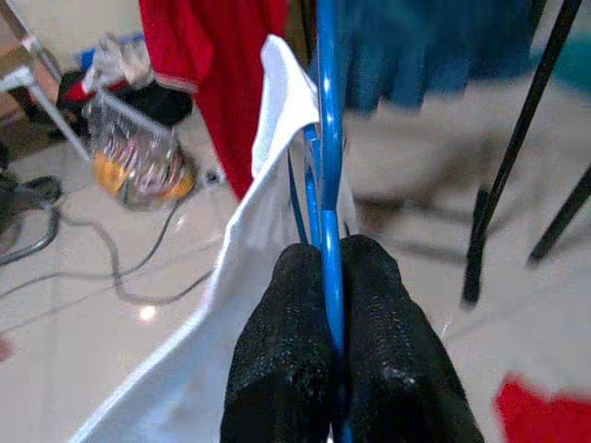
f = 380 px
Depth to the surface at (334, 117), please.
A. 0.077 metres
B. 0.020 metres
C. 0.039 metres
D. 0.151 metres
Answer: A.
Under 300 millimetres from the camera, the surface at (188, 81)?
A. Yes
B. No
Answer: B.
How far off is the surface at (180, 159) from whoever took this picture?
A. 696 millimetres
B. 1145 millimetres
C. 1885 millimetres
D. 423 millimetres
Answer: B.
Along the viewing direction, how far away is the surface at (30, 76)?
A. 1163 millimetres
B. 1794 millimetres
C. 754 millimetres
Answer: A.
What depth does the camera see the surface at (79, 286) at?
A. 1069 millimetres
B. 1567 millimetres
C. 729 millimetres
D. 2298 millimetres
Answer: A.
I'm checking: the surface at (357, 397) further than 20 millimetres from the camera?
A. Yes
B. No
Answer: A.
